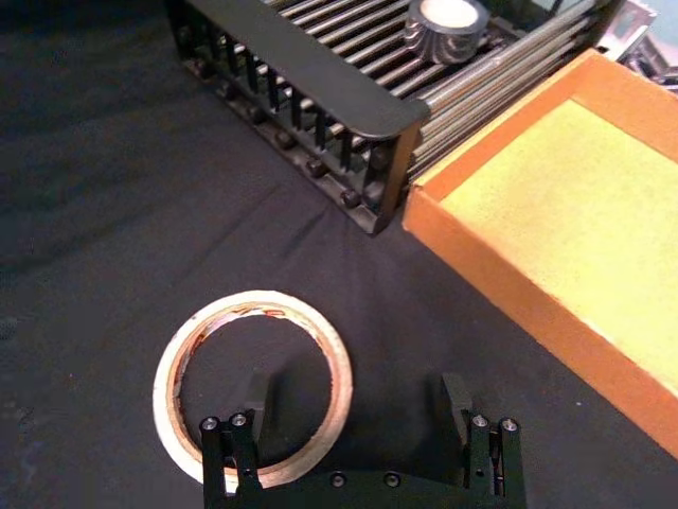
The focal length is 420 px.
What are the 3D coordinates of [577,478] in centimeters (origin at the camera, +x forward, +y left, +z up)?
(19.2, -11.0, -10.1)

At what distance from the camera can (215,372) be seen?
0.208 metres

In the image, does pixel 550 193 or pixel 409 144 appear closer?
pixel 409 144

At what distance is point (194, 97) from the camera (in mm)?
311

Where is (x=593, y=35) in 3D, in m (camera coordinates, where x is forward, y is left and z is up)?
(0.298, -0.182, 0.163)

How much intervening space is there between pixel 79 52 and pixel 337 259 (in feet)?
0.915

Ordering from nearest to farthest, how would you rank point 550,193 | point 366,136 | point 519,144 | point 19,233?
1. point 366,136
2. point 19,233
3. point 550,193
4. point 519,144

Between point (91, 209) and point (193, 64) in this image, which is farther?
point (193, 64)

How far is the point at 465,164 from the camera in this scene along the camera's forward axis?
0.256 m

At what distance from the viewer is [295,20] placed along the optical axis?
344mm

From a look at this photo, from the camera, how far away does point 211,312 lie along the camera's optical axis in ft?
0.698

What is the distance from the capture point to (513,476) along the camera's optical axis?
5.55 inches

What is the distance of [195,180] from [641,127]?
0.322m

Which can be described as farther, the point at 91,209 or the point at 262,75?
the point at 262,75

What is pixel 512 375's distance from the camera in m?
0.215

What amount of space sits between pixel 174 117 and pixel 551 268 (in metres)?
0.274

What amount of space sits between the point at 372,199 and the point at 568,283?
4.97 inches

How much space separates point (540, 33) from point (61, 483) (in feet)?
1.101

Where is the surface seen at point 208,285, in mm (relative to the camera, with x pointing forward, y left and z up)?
(232, 75, -14)

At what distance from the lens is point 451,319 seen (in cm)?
23.0

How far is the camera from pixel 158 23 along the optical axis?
35.6 cm

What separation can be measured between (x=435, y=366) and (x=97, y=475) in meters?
0.165

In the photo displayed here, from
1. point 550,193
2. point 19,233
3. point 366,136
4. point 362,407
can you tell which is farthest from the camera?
point 550,193
